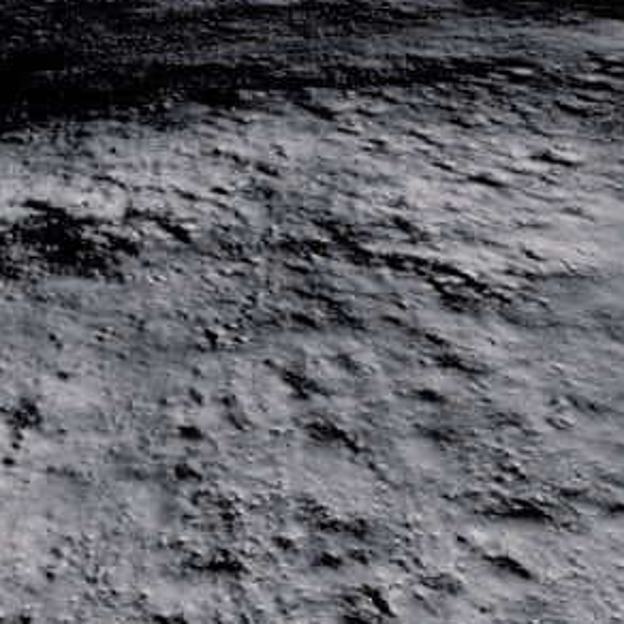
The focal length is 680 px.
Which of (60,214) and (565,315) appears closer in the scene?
(565,315)

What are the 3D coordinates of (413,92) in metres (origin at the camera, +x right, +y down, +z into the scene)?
(4.80, -9.61, 32.29)

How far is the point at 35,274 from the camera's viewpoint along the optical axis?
19.4 metres

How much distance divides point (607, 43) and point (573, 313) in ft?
90.0

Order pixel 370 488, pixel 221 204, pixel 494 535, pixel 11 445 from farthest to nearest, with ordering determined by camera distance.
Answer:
pixel 221 204, pixel 11 445, pixel 370 488, pixel 494 535

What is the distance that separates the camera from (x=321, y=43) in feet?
139

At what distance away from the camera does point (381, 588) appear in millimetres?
8099

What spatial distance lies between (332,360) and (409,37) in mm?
33223

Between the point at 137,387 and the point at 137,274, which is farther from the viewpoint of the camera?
the point at 137,274

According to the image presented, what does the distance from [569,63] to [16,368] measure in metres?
29.5

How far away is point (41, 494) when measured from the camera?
1076cm

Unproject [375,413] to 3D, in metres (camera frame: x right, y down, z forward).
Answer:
(1.12, 1.79, 11.57)

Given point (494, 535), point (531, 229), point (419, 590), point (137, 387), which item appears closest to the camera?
point (419, 590)

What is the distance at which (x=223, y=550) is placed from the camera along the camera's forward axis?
358 inches

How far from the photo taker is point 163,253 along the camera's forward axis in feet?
64.2

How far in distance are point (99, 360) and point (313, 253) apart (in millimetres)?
6221

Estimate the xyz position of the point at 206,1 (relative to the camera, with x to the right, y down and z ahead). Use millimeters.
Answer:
(-7010, -21620, 54390)

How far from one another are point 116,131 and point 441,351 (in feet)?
79.6

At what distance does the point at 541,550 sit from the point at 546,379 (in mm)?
4228

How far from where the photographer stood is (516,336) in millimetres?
13331

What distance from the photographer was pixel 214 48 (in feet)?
144

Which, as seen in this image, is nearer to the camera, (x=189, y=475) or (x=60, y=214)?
(x=189, y=475)

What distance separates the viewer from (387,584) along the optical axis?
8147 millimetres
